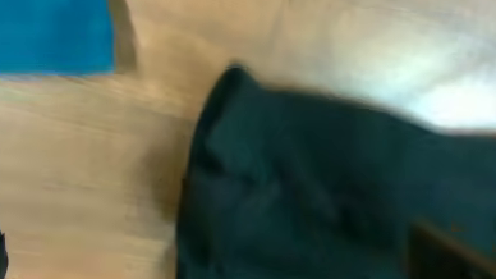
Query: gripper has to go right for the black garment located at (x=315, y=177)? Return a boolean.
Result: True
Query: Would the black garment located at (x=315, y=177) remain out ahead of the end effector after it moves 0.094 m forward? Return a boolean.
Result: True
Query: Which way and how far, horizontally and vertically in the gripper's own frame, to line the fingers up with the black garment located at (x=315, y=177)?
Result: 0.074 m right, then 0.101 m down
